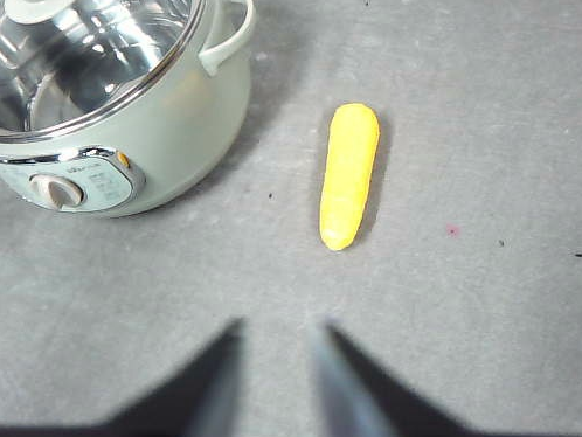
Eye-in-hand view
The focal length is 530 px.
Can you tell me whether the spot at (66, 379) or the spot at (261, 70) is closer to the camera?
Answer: spot at (66, 379)
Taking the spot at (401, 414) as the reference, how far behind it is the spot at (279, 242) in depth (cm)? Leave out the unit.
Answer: 35.8
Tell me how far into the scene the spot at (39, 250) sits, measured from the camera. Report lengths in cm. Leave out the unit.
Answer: 49.6
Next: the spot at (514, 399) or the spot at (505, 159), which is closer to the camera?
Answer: spot at (514, 399)
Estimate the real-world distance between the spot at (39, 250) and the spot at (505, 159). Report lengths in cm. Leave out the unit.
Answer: 42.2
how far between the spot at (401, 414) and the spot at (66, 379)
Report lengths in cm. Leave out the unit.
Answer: 41.1
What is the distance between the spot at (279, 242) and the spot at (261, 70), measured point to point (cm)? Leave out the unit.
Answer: 19.5
